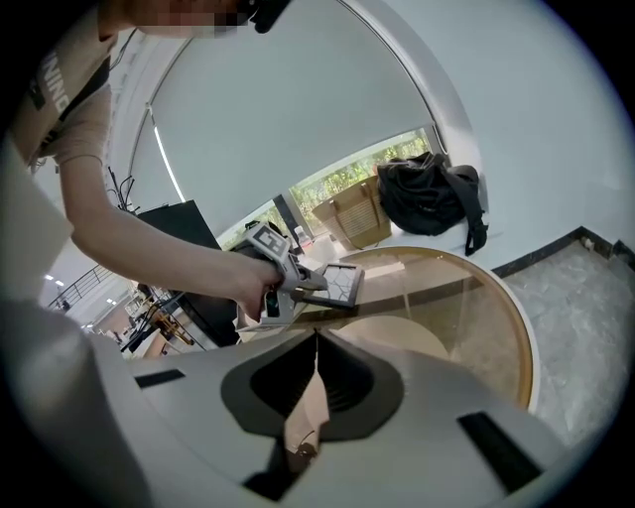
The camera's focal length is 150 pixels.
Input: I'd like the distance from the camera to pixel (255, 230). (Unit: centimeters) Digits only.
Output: 21.5
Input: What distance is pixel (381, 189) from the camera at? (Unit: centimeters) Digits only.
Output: 47.3
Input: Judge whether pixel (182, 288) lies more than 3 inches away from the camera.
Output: yes
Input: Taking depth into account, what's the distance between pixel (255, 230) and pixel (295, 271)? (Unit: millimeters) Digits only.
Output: 87
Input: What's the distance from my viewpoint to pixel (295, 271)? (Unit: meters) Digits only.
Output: 0.232
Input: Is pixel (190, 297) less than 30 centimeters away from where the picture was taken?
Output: no
